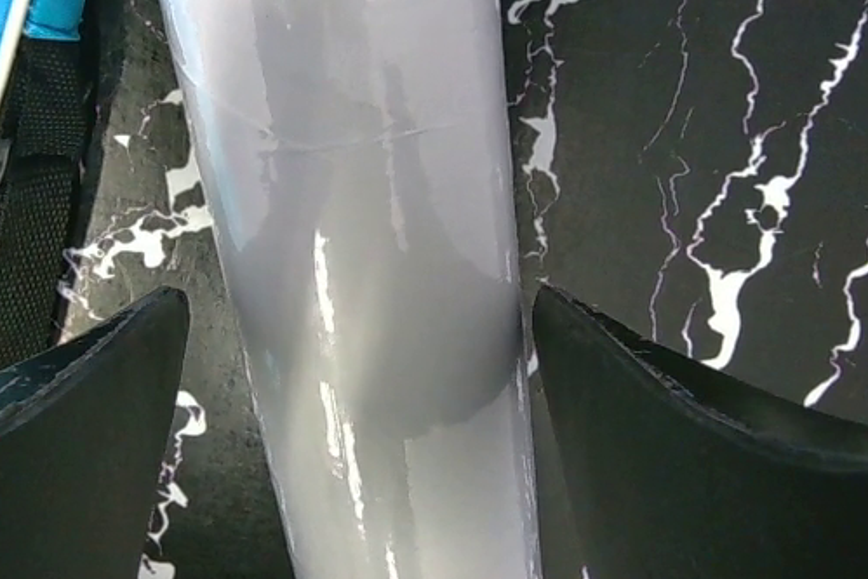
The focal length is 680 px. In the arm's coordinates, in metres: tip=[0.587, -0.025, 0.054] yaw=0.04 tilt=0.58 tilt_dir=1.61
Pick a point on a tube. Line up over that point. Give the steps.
Tube: pixel (347, 171)
Spot straight below the gripper: (362, 301)
Offset right in the picture ≈ -0.003 m
Offset up in the picture ≈ 0.035 m
Picture right, in the arm's axes = (cos(yaw), sin(yaw)) = (cos(0.04), sin(0.04)) = (0.999, 0.040)
Picture up, in the arm's axes = (-sin(yaw), cos(yaw)) = (-0.040, 0.999)
Move = offset right × picture right + offset up × picture up = -0.003 × (0.999, 0.040) + 0.035 × (-0.040, 0.999) = (-0.004, 0.035) m
Goal = tip + move = (0.587, -0.025) + (-0.004, 0.035) = (0.583, 0.010) m
Distance to move = √((-0.004)² + 0.035²) = 0.035 m
Already lined up (within 0.02 m)? 0.035 ≥ 0.02, so no
